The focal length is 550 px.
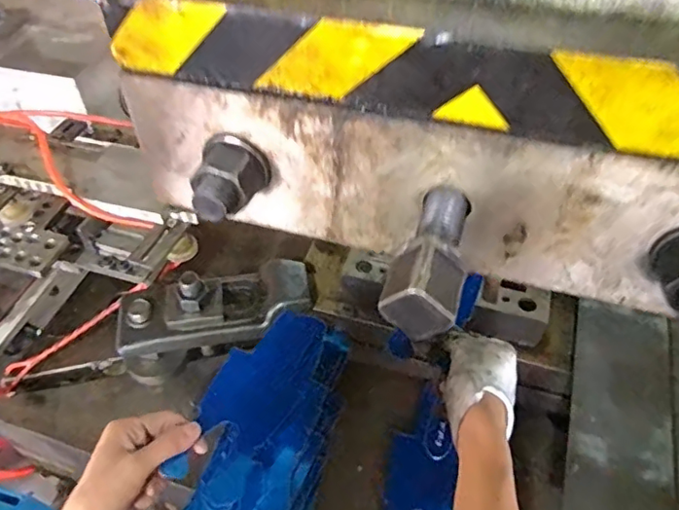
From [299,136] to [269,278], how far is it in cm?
29.0

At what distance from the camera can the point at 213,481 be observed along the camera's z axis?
1.497 feet

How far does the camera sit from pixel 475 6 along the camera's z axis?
0.26 m

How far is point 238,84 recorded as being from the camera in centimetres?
30.0

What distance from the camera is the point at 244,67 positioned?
0.954 ft

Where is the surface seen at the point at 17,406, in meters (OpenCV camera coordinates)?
(-0.335, 0.157, 0.565)

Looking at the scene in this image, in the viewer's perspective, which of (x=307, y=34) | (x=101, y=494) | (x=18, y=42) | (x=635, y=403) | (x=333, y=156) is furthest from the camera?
(x=18, y=42)

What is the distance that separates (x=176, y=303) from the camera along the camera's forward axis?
1.797 feet

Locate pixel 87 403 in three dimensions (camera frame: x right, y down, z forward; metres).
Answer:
(-0.274, 0.161, 0.593)

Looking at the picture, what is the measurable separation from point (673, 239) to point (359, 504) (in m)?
0.38

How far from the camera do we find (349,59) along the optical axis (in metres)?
0.27

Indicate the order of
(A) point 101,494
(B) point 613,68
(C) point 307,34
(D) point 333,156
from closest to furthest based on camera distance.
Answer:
(B) point 613,68
(C) point 307,34
(D) point 333,156
(A) point 101,494

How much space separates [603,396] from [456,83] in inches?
14.07

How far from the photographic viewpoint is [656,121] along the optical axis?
0.25m

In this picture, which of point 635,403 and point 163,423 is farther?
point 635,403

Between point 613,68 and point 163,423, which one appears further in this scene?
point 163,423

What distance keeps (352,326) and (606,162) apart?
14.64 inches

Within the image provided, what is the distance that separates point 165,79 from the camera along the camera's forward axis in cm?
31.0

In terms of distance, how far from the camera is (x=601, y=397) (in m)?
0.49

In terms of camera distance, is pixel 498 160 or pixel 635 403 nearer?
pixel 498 160

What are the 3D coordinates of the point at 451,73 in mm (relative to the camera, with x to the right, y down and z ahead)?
(52, -84, 258)

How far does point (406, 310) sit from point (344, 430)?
346mm

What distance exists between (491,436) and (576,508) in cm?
11.6
